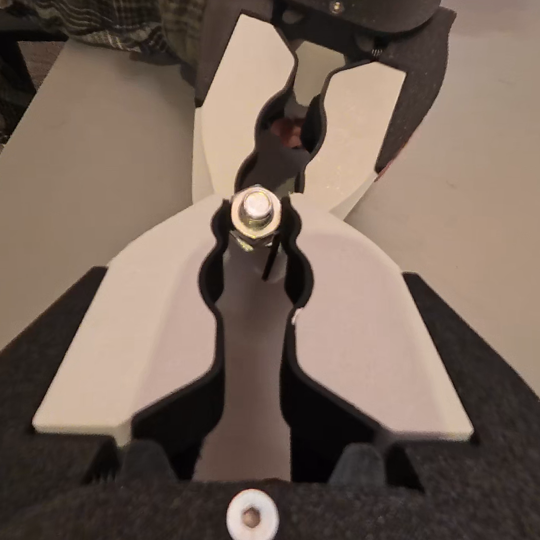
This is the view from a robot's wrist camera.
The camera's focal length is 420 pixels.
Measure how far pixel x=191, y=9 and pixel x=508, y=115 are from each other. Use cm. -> 23
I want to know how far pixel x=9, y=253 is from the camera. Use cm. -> 27
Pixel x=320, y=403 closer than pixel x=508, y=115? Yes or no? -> Yes.
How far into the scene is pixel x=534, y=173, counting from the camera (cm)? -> 28
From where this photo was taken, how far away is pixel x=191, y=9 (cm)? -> 25
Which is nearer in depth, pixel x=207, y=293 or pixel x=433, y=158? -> pixel x=207, y=293
